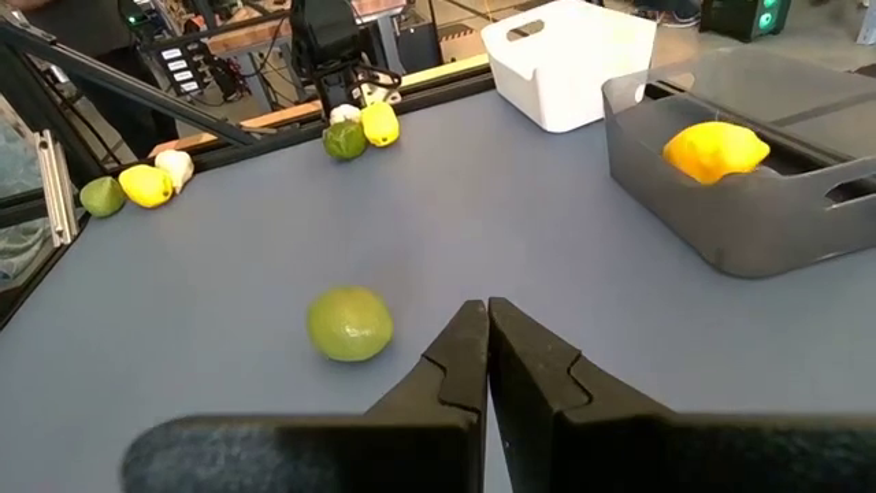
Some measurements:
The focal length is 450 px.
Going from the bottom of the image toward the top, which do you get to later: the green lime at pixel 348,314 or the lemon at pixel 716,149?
the lemon
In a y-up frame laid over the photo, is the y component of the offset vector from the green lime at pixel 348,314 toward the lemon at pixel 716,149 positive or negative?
positive
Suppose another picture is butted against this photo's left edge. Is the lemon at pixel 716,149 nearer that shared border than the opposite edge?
no
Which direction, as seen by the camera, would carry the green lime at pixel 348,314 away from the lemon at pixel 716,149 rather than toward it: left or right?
left
